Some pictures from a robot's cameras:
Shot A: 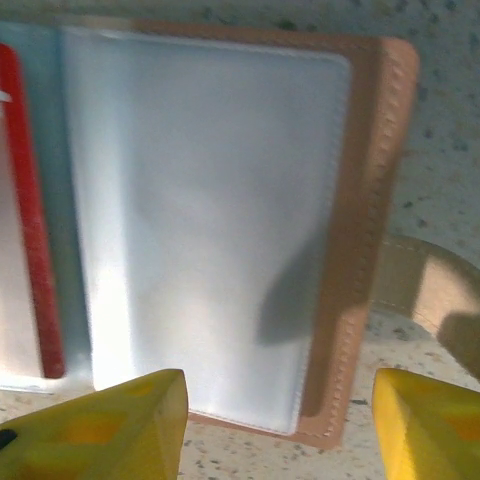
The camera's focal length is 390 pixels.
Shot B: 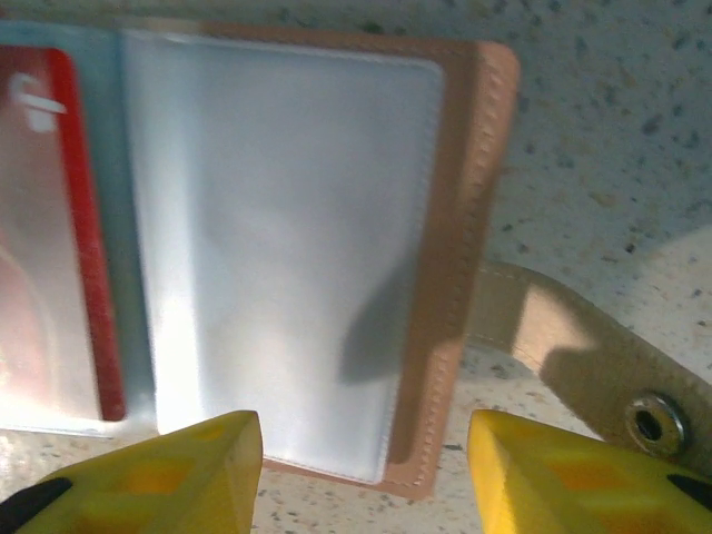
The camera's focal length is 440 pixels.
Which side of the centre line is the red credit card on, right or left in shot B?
Left
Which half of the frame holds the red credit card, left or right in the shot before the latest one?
Left
